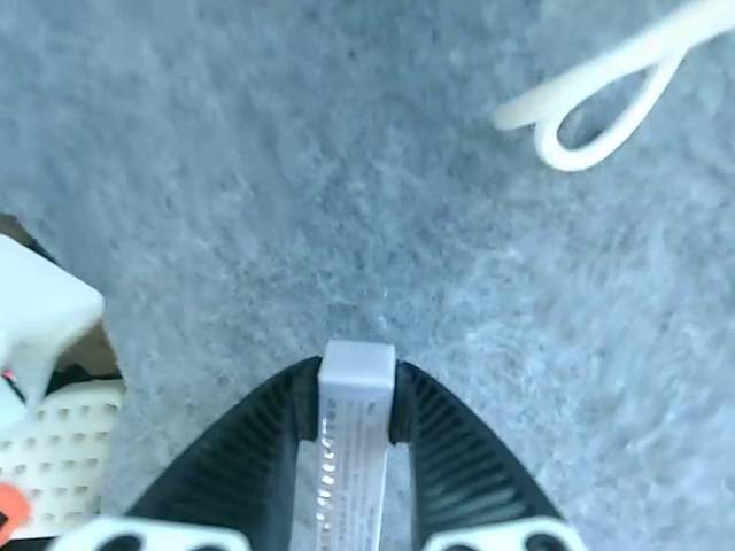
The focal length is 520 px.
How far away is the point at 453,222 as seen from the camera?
0.180 meters

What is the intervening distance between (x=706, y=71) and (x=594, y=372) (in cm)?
10.8

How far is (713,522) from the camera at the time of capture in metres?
0.190

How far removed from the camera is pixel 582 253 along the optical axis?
18.0cm

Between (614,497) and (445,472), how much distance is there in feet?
0.436

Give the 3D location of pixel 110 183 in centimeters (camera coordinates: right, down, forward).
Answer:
(-9.5, -3.3, 18.3)

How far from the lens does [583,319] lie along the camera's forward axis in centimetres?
18.3

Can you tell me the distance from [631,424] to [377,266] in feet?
0.351

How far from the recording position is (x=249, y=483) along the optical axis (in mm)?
86

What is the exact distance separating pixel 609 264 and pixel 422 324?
6.8cm

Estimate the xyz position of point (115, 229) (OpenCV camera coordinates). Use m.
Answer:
(-0.094, -0.017, 0.185)

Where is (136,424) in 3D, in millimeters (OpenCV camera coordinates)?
(-91, 55, 193)

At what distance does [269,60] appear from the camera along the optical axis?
17.5 centimetres

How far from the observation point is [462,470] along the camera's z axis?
91mm

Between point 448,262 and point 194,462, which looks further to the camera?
point 448,262

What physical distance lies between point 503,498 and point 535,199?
11.8 centimetres

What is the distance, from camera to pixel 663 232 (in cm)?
17.8

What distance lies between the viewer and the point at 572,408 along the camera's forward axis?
0.187m

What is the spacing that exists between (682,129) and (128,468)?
0.761ft

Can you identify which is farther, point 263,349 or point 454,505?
point 263,349

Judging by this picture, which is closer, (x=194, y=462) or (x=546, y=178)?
(x=194, y=462)
